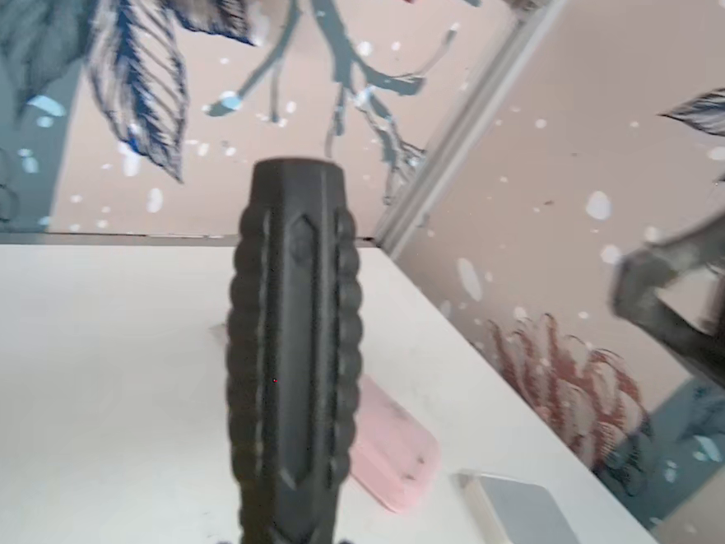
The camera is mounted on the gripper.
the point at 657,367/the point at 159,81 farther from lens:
point at 657,367
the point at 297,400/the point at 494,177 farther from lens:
point at 494,177
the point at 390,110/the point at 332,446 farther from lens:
point at 390,110
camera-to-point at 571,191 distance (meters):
0.798
